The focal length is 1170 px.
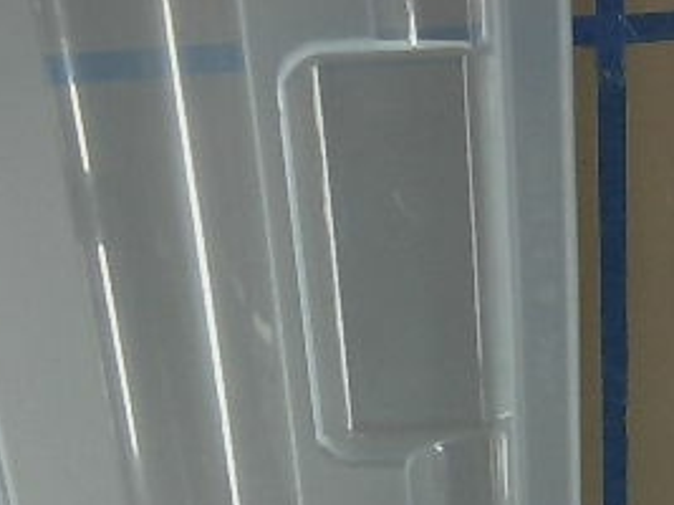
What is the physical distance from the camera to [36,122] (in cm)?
42.2

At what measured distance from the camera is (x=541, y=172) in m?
0.214

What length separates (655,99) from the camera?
40.5cm

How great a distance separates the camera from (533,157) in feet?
0.733

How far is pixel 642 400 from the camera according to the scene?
0.441m

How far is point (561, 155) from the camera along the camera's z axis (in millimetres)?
212

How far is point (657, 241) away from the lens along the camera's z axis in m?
0.421
